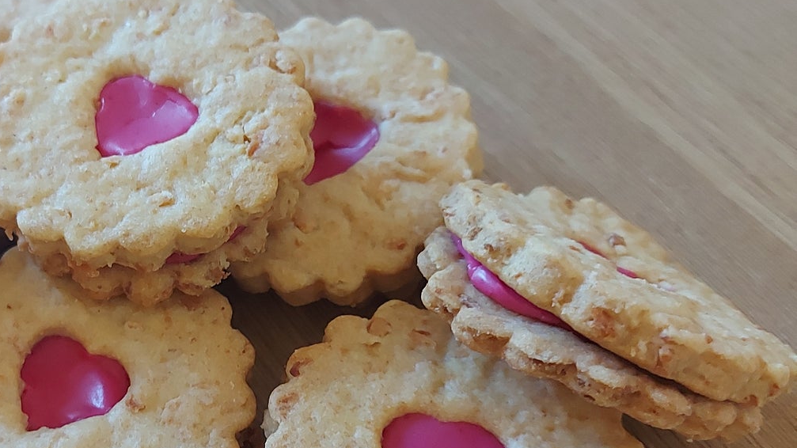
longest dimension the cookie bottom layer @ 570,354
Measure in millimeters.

close to 53 millimeters

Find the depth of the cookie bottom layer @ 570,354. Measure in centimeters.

Depth: 23.3 centimeters.

